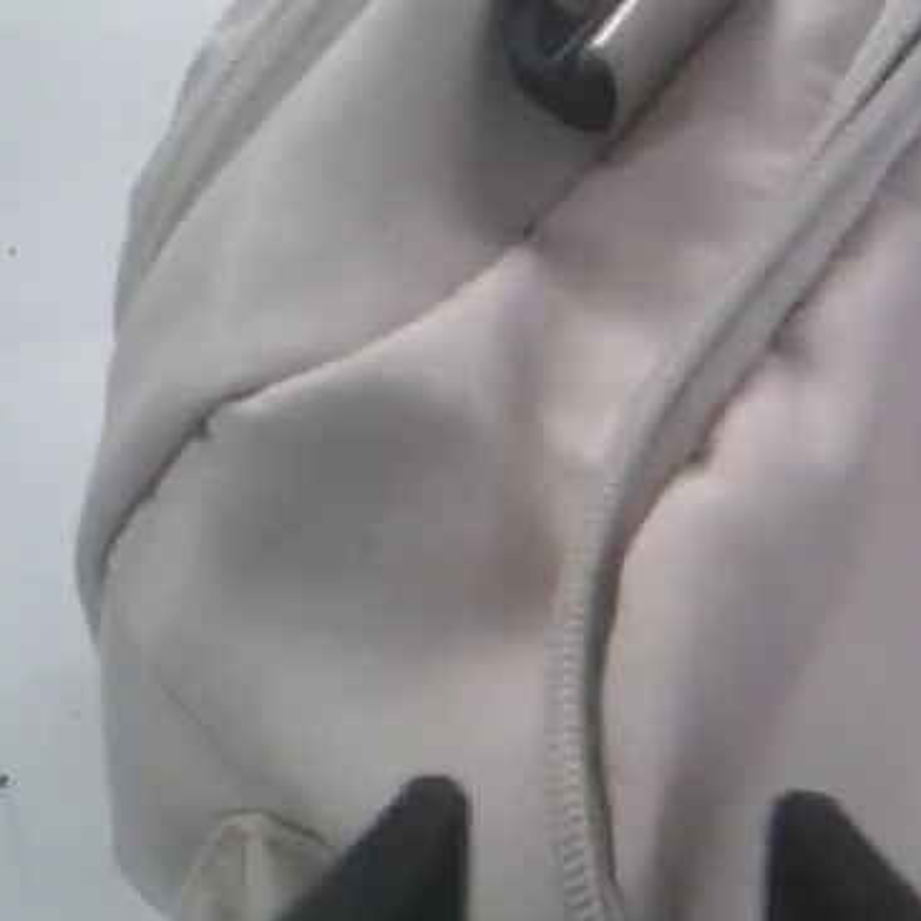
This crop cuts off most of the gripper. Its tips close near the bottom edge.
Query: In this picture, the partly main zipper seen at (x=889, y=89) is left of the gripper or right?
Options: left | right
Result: right
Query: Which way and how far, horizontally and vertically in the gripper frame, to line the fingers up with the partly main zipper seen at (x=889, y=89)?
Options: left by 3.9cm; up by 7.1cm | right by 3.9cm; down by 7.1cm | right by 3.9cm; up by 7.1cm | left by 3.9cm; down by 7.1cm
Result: right by 3.9cm; up by 7.1cm
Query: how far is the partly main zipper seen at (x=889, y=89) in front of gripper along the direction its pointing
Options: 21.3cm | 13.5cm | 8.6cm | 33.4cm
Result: 8.6cm
